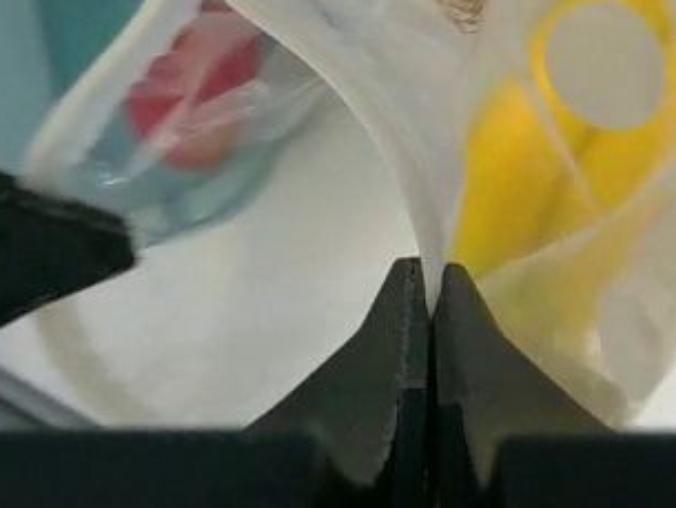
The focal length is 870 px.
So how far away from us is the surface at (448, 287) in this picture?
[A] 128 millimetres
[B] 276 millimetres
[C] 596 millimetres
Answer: [A] 128 millimetres
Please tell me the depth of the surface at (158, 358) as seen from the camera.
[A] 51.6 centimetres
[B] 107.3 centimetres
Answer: [A] 51.6 centimetres
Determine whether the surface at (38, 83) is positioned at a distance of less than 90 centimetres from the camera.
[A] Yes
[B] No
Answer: [A] Yes
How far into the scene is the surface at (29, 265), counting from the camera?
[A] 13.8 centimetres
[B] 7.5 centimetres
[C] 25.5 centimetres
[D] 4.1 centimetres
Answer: [C] 25.5 centimetres
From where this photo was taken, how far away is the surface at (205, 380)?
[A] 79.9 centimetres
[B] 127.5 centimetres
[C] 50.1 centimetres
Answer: [C] 50.1 centimetres
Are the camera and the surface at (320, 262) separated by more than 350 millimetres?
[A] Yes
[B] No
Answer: [A] Yes
